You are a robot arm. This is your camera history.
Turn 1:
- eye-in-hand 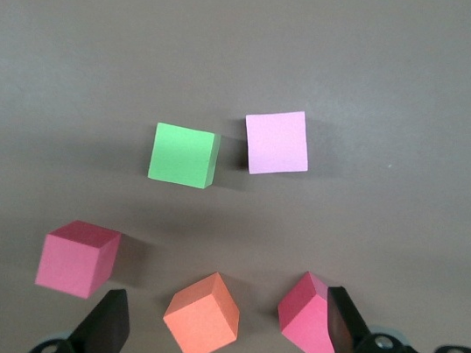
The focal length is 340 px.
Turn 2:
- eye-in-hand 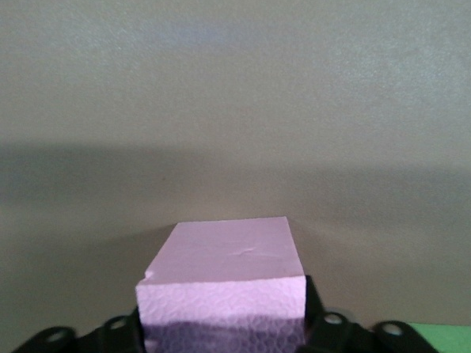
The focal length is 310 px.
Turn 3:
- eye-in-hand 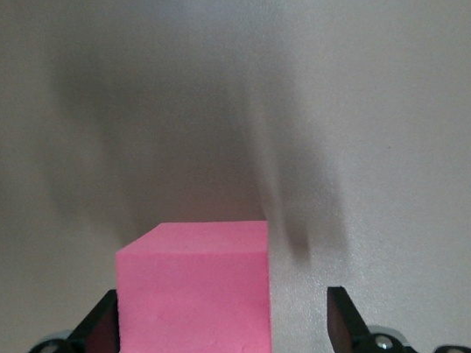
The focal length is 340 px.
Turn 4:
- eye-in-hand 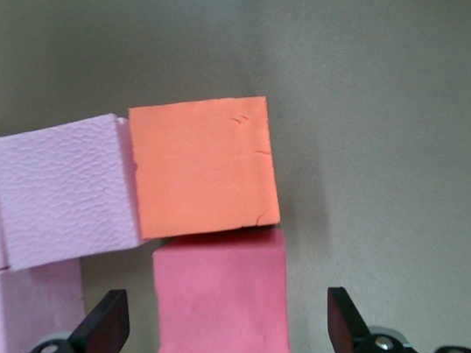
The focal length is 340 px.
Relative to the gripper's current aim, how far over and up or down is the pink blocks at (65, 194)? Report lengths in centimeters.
Needs 7.1 cm left and 5.0 cm up to point at the pink blocks at (65, 194).
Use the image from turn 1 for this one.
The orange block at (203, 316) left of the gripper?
Yes.
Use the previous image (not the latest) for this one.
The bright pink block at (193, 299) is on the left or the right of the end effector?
Looks like left.
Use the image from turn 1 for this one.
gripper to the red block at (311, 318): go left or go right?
I'd say right.
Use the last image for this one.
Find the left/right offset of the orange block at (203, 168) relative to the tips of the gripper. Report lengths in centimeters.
Looks like 1.0 cm left.
